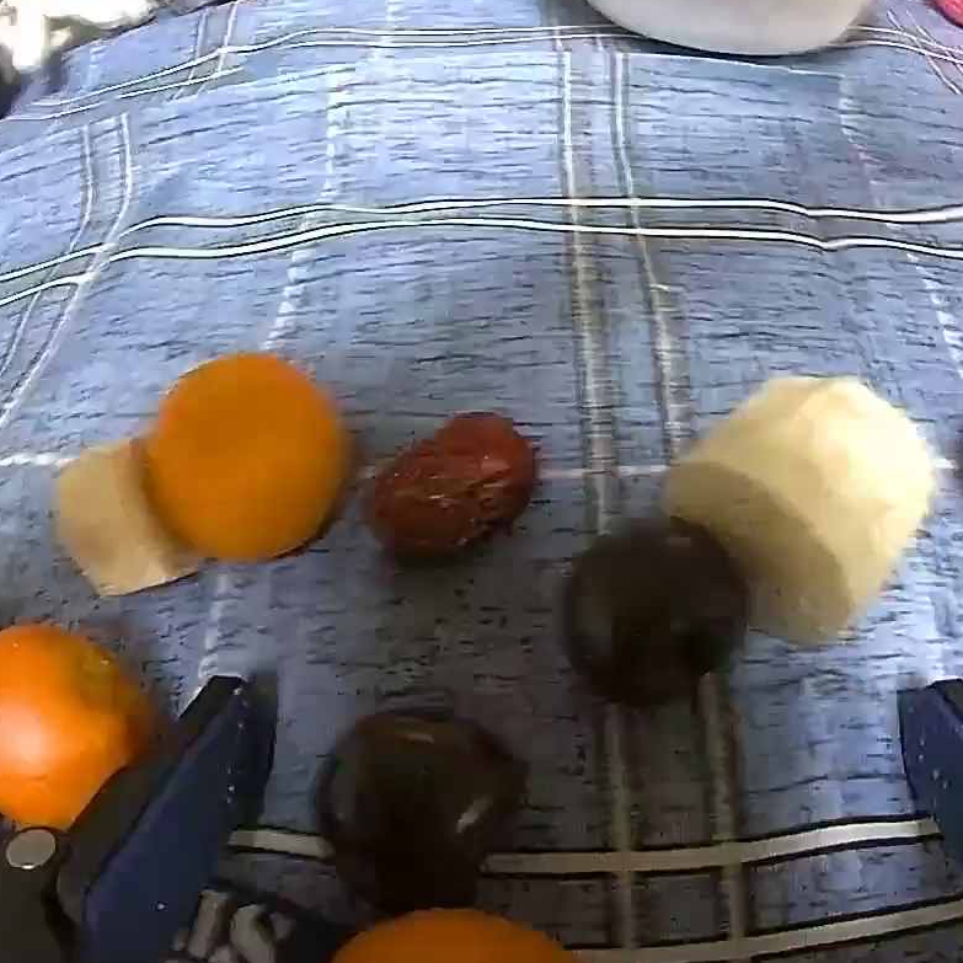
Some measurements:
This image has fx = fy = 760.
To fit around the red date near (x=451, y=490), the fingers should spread 0.019m.
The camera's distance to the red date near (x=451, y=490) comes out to 0.119m.
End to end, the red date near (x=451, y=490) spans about 0.029m.
